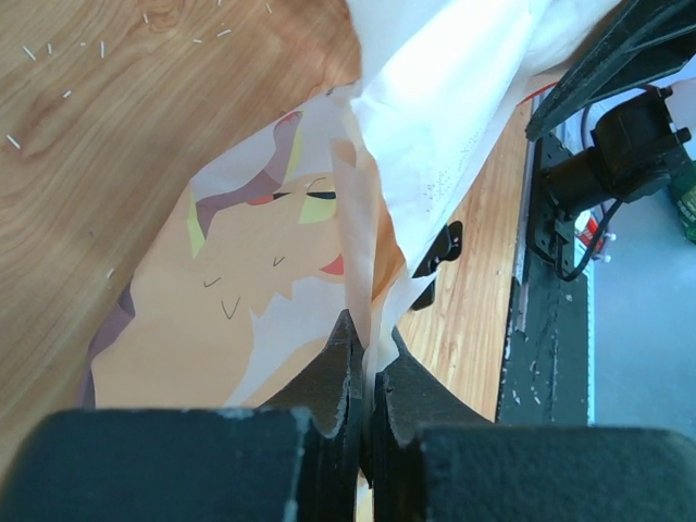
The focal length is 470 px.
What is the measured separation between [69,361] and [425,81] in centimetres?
21.5

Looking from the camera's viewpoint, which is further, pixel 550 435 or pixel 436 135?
pixel 436 135

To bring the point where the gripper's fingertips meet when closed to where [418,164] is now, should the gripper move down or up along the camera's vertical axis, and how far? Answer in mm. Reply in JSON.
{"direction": "up", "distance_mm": 39}

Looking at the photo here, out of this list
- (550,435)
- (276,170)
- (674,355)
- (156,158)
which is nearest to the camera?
(550,435)

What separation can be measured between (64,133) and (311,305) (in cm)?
19.4

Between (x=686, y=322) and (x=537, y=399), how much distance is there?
0.418 metres

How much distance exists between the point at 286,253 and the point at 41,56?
0.209 m

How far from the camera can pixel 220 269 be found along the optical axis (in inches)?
7.12

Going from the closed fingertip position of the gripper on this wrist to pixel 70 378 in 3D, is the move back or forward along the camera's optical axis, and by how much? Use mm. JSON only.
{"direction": "forward", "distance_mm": 75}

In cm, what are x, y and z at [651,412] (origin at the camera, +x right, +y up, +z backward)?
(34.5, -17.2, -51.0)

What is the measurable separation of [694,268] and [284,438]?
934mm

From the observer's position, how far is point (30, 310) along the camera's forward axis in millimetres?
224

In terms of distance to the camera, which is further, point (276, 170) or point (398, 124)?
point (276, 170)

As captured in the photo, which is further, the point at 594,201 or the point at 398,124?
the point at 594,201

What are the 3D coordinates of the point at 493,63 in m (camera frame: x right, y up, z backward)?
(0.032, 0.043, -0.102)

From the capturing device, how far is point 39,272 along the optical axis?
0.232 metres

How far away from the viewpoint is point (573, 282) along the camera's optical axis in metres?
0.506

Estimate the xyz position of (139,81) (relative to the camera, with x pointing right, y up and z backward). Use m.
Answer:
(-0.129, 0.112, -0.298)

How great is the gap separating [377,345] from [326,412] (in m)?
0.035

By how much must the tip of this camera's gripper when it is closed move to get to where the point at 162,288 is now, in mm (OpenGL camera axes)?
(-79, 8, -39)

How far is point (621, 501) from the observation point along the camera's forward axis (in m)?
0.029

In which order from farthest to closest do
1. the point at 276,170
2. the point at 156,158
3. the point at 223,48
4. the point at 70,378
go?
the point at 223,48 > the point at 156,158 > the point at 70,378 > the point at 276,170

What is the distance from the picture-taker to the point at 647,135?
429 mm

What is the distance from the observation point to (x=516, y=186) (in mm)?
517

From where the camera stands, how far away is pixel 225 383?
161 mm

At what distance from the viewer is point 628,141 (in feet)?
1.446

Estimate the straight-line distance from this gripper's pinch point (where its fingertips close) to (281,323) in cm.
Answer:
3.1
